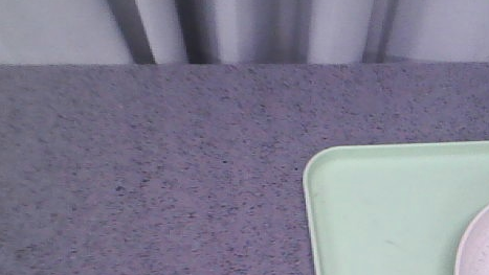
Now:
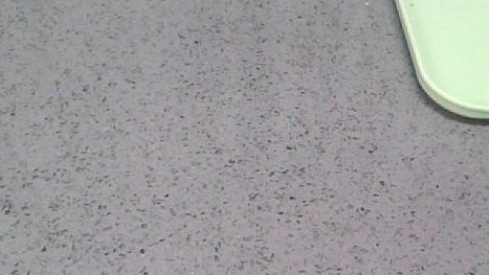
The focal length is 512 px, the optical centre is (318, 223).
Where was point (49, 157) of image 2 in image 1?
out of view
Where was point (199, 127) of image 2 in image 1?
out of view
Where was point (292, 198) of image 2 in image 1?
out of view
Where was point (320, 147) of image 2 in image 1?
out of view
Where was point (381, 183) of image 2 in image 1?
out of view
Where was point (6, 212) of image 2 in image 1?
out of view
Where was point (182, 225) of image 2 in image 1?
out of view
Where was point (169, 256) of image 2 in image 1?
out of view
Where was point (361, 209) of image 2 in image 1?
out of view
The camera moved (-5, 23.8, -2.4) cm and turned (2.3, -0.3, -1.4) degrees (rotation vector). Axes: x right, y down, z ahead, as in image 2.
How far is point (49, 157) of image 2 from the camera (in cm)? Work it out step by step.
In image 1: out of view, so can't triangulate
Depth: about 25.4 cm
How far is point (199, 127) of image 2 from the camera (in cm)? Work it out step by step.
In image 1: out of view, so can't triangulate
Depth: about 27.6 cm
